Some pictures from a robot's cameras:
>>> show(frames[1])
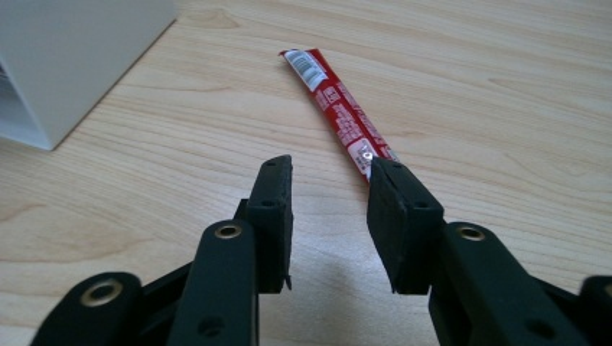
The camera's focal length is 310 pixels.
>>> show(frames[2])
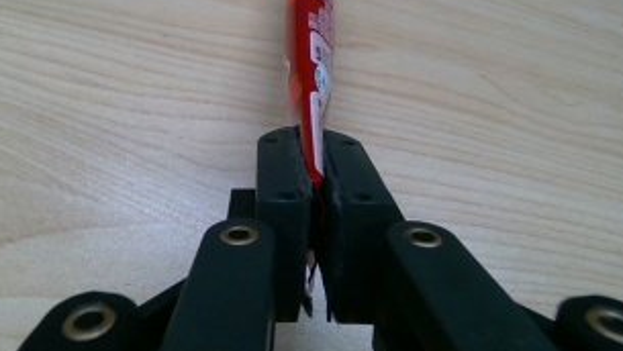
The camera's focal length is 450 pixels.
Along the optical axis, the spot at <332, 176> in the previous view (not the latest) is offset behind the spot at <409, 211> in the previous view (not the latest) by 8.2 cm.
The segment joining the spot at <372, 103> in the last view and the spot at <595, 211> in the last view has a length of 8.3 cm.
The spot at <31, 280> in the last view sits 11.0 cm from the camera.
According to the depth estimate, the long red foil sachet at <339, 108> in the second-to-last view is 16.1 cm from the camera.
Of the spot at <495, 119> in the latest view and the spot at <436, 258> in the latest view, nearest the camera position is the spot at <436, 258> in the latest view.
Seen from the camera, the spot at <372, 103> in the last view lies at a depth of 16.5 cm.
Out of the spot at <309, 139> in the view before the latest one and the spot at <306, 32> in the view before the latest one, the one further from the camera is the spot at <306, 32> in the view before the latest one.
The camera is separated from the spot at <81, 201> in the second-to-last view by 13.9 cm.
